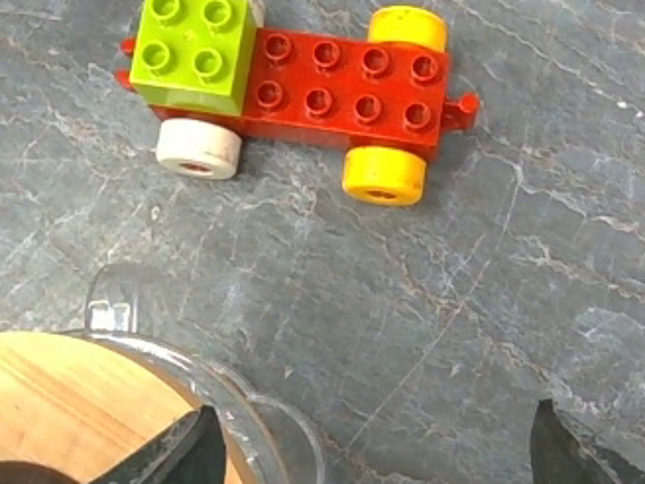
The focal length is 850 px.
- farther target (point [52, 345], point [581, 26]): point [581, 26]
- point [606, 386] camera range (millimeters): 283
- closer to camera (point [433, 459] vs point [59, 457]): point [59, 457]
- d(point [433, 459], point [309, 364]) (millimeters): 54
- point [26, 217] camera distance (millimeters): 312
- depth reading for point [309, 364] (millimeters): 293
